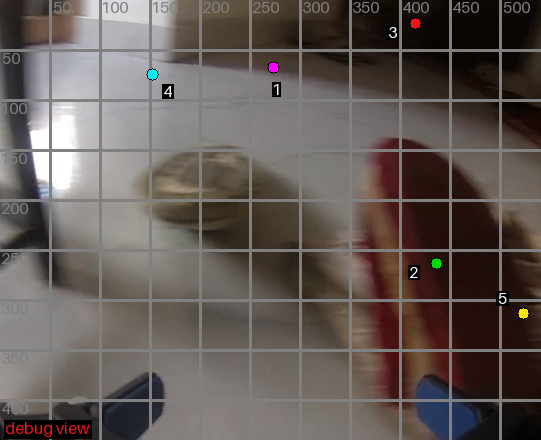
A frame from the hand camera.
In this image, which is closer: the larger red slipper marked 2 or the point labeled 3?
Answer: The larger red slipper marked 2
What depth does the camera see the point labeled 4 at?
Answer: 0.792 m
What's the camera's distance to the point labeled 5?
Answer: 0.221 m
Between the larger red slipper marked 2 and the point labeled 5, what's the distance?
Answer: 0.086 m
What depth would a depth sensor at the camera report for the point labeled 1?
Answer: 0.979 m
